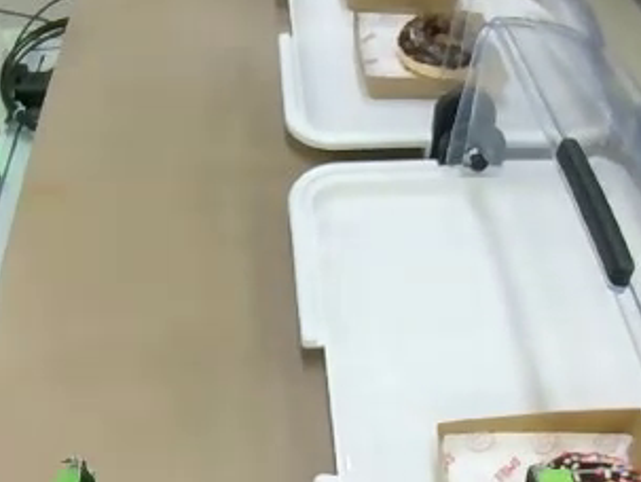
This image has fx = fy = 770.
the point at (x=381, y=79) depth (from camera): 71.4 cm
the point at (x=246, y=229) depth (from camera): 61.8 cm
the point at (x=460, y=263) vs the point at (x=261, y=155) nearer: the point at (x=460, y=263)
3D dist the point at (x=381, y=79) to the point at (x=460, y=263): 21.5 cm
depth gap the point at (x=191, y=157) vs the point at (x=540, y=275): 9.1 cm
